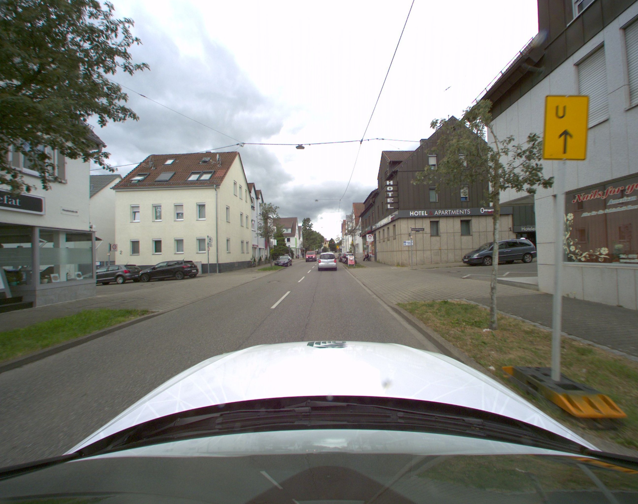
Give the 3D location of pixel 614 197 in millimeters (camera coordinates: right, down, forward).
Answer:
(6841, -1225, 5613)

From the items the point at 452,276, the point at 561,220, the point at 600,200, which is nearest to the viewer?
the point at 600,200

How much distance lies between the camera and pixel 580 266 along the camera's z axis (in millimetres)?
6031

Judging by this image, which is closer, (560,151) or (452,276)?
(560,151)

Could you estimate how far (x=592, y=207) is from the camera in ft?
20.0

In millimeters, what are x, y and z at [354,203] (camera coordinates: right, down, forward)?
(6962, -10577, 54388)

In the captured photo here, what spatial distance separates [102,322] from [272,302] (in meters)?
4.13

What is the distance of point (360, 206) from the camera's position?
176 feet

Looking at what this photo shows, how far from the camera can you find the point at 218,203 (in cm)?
2090

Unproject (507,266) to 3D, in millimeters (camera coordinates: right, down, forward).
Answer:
(11679, 1013, 15149)

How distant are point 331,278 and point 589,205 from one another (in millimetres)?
11000

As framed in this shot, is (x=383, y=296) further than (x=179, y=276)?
No

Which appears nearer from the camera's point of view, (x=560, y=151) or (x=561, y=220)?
(x=560, y=151)

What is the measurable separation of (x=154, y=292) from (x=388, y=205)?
17552mm

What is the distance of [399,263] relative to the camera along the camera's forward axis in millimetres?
21142

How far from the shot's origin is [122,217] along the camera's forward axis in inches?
827

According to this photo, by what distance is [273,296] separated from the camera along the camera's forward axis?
8.76m

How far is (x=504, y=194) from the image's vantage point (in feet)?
27.9

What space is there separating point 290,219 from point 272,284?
210 ft

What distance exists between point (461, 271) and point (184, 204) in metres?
22.1

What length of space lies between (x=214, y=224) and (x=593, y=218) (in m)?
22.1

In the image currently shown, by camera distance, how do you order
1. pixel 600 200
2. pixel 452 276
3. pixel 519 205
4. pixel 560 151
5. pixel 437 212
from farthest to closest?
pixel 437 212 → pixel 452 276 → pixel 519 205 → pixel 600 200 → pixel 560 151

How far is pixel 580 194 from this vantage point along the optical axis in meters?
6.11
